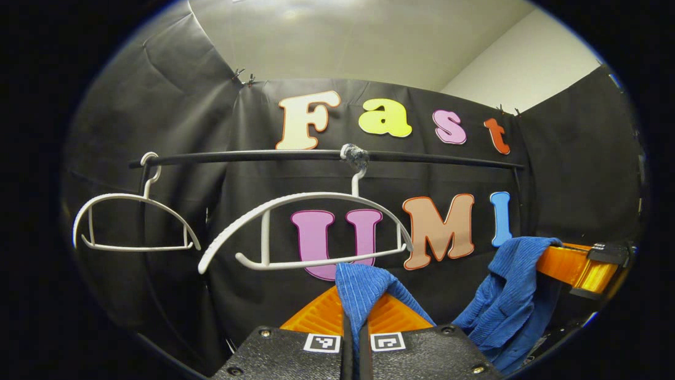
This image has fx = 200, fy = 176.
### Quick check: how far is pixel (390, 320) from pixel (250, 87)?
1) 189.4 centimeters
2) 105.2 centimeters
2

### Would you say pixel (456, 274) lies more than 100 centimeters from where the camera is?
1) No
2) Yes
1

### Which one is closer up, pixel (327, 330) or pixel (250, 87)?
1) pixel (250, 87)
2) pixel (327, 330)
2

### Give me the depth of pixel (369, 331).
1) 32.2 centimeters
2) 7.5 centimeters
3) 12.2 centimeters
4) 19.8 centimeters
2

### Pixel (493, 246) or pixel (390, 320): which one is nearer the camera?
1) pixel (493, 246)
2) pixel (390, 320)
2

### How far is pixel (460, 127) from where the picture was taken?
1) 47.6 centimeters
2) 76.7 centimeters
2

